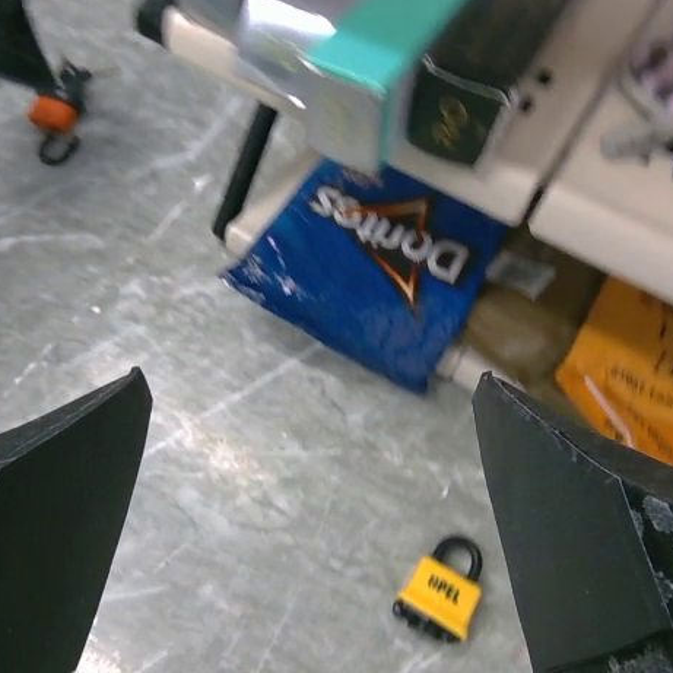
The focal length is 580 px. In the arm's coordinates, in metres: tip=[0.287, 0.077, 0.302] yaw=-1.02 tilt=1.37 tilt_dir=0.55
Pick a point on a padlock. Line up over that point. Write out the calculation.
Padlock: at (438, 600)
Where the gripper would land: (334, 540)
Offset right in the picture ≈ 0.068 m
Offset up in the picture ≈ -0.040 m
Picture right, in the arm's axes = (cos(yaw), sin(yaw)) = (cos(-1.02), sin(-1.02)) = (0.523, -0.852)
Picture up, in the arm's axes = (-sin(yaw), cos(yaw)) = (0.852, 0.523)
Move = offset right · picture right + offset up · picture up = 0.068 · (0.523, -0.852) + (-0.040) · (0.852, 0.523) = (0.001, -0.079) m
New position = tip + move = (0.287, 0.077) + (0.001, -0.079) = (0.288, -0.002) m
Length of the move = √(0.001² + (-0.079)²) = 0.079 m
Lined up before the move (within 0.02 m)? 0.079 ≥ 0.02, so no
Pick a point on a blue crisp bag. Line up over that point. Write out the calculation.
Blue crisp bag: at (372, 263)
Where the gripper would land: (334, 540)
Offset right in the picture ≈ 0.030 m
Offset up in the picture ≈ 0.195 m
Picture right, in the arm's axes = (cos(yaw), sin(yaw)) = (cos(-1.02), sin(-1.02)) = (0.523, -0.852)
Picture up, in the arm's axes = (-sin(yaw), cos(yaw)) = (0.852, 0.523)
Move = offset right · picture right + offset up · picture up = 0.030 · (0.523, -0.852) + 0.195 · (0.852, 0.523) = (0.182, 0.076) m
New position = tip + move = (0.287, 0.077) + (0.182, 0.076) = (0.469, 0.153) m
Length of the move = √(0.182² + 0.076²) = 0.197 m
Lined up before the move (within 0.02 m)? 0.197 ≥ 0.02, so no
